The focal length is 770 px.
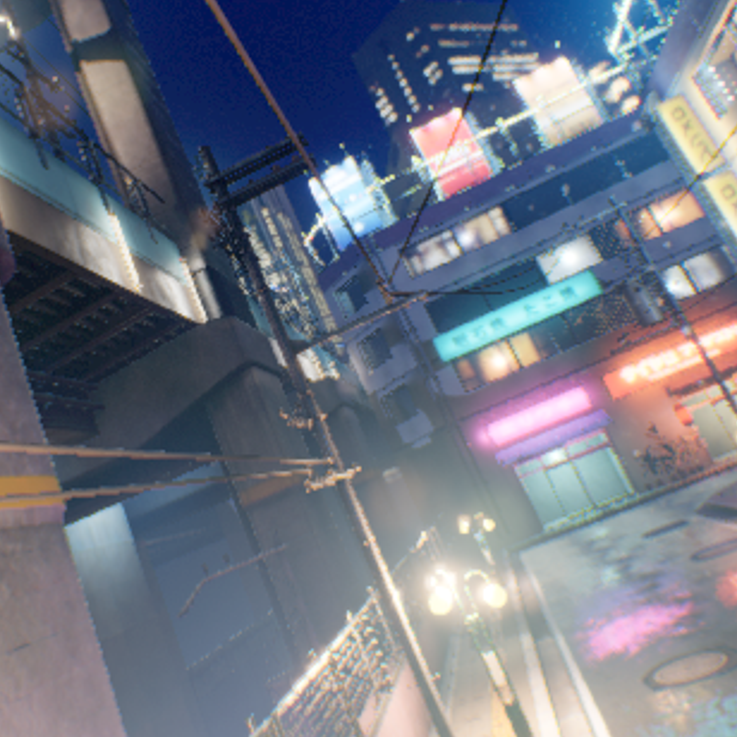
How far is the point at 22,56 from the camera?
16.5 m

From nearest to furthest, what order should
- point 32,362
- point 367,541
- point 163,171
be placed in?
point 367,541, point 32,362, point 163,171

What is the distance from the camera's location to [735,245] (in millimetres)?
23713

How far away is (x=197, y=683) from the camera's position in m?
35.8

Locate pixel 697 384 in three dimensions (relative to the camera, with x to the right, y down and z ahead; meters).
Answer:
(13.60, 0.44, 34.90)

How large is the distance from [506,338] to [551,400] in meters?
3.41

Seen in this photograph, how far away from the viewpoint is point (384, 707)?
1081 centimetres

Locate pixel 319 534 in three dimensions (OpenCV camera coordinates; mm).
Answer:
(-1313, 3950, 19002)

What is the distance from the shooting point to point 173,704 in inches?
1121

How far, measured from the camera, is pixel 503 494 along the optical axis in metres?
36.0

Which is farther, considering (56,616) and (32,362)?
(32,362)

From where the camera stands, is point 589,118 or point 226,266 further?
point 589,118

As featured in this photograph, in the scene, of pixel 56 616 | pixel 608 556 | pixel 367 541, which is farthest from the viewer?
pixel 608 556

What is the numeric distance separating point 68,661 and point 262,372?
43.8 ft

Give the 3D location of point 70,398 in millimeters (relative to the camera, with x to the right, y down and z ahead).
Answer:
(-7074, 677, 17385)

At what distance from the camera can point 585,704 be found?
12490mm

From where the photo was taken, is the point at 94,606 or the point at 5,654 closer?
the point at 5,654

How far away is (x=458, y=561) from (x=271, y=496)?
17.8m

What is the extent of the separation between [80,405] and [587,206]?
26924 millimetres

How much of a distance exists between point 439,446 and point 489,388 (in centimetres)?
353

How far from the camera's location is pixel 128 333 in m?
18.4

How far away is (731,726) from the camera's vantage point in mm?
9943

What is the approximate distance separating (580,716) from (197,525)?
2366 inches
